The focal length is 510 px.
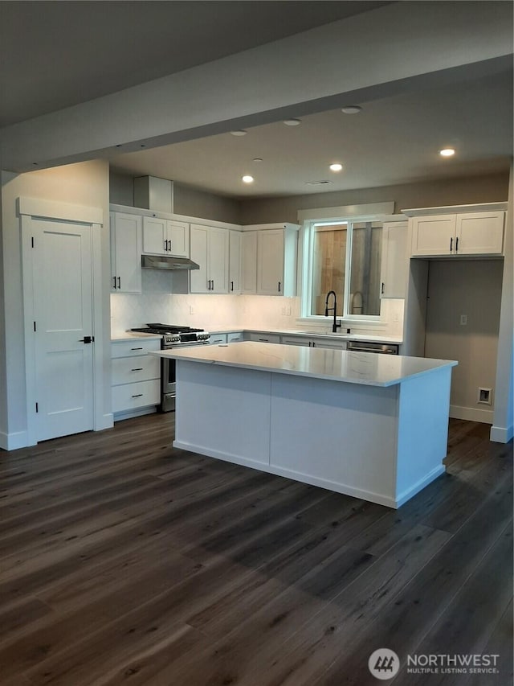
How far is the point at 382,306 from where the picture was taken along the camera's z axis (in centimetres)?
639

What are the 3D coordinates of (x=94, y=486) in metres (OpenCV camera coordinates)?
(-1.17, 1.04, 3.70)

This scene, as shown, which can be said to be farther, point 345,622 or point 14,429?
point 14,429

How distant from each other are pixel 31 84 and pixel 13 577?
9.42 feet

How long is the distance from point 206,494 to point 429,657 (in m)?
1.88

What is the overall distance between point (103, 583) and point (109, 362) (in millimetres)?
2930

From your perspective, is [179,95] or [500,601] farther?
[179,95]

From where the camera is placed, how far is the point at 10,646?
81.0 inches

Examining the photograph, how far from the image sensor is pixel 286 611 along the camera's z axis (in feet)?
7.57

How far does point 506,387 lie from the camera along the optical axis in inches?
191

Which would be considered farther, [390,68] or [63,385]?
[63,385]

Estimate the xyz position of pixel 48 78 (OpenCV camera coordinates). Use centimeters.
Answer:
(-127, -160, 312)

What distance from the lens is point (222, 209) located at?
729cm

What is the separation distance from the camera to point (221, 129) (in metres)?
2.96

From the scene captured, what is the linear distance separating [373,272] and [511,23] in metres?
4.65

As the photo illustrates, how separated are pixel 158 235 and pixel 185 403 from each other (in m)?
2.27

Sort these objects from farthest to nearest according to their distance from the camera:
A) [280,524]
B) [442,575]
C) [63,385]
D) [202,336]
[202,336] > [63,385] > [280,524] > [442,575]

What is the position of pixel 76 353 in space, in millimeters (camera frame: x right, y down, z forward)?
(-1705, 99, 4855)

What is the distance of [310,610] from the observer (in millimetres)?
2318

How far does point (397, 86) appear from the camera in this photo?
2.30m

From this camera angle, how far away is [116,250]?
5398mm

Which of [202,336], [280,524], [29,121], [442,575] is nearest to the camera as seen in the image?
[442,575]

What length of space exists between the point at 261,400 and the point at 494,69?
2.66 metres
